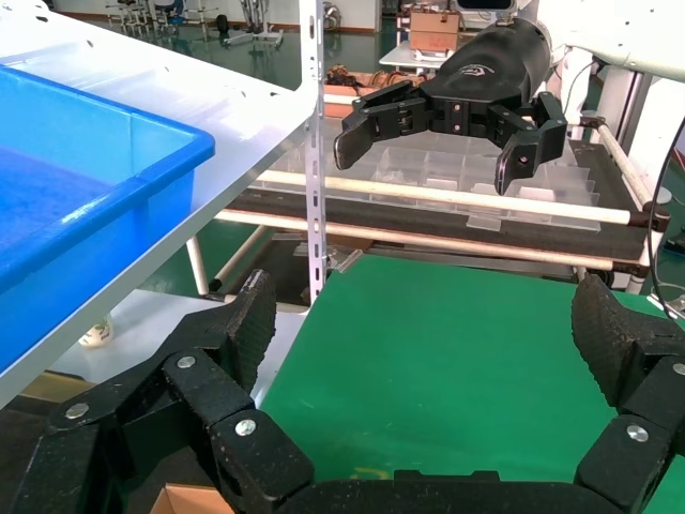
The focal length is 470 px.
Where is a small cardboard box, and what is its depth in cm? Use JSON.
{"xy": [432, 26], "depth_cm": 325.0}
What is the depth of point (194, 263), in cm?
123.1
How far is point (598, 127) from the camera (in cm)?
140.2
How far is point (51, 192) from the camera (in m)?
0.374
